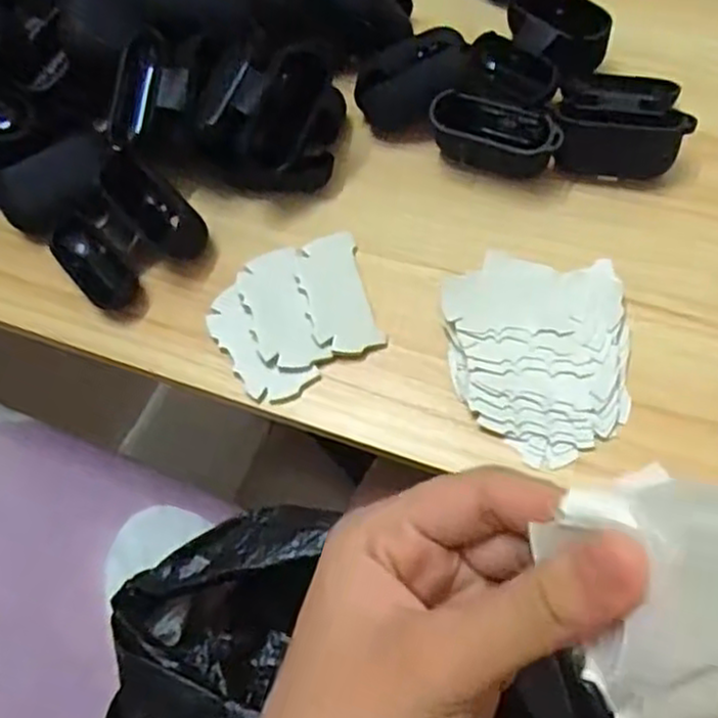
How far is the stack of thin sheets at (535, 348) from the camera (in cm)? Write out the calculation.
Endpoints: (539, 263), (539, 470)
Actual size ≈ 9.8 cm
Apparent size = 470 - 263 = 207 px
Focal length ≈ 740 px
Depth = focal length * actual size / apparent size = 740 * 9.8 / 207 = 35.0 cm
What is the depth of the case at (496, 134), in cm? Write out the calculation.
Endpoints: (429, 116), (559, 147)
Actual size ≈ 7.1 cm
Apparent size = sqrt((559 - 429)^2 + (147 - 116)^2) = 134 px
Depth = focal length * actual size / apparent size = 740 * 7.1 / 134 = 39.2 cm
